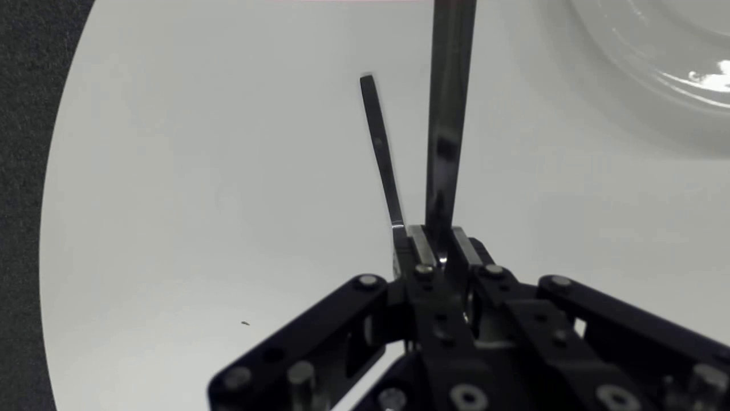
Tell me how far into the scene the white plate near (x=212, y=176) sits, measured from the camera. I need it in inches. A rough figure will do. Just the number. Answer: 13
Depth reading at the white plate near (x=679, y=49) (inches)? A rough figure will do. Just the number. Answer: 9
